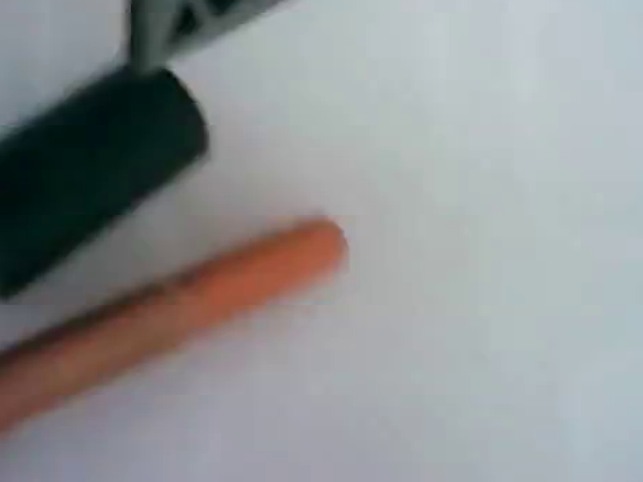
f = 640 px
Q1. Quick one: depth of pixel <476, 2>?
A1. 7.1 in, roughly.

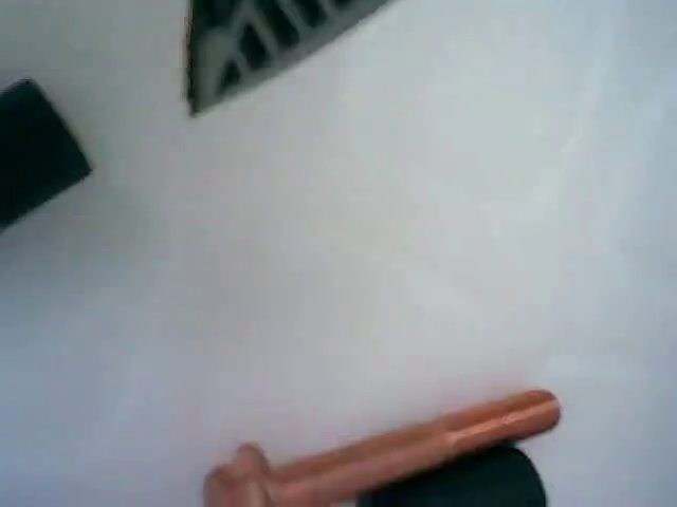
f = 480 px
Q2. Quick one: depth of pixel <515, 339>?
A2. 7.1 in, roughly.

